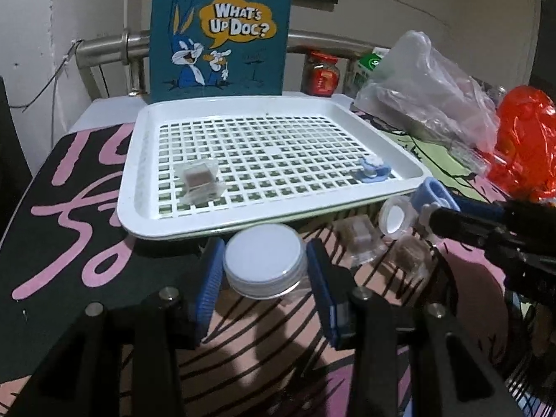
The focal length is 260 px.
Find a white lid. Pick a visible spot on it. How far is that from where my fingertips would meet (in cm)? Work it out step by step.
Where the fingertips would meet: pixel (265, 244), depth ≈ 13.1 cm
White lid: pixel (265, 259), depth ≈ 10.8 cm
Forward = object depth - fingertip depth = 10.8 - 13.1 = -2.3 cm
Right of the fingertips ≈ 0.0 cm
Down from the fingertips ≈ 0.1 cm
Total distance = √(forward² + right² + down²) = √((-2.3)² + 0.0² + 0.1²) = 2.3 cm
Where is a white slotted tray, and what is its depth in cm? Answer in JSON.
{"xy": [135, 205], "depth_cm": 17.1}
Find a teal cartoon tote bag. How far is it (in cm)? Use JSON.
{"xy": [223, 29], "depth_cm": 40.5}
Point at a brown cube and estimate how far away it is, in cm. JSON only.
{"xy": [199, 180], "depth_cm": 20.8}
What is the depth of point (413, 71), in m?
0.40
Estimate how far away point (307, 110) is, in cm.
41.8
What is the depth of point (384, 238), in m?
0.21
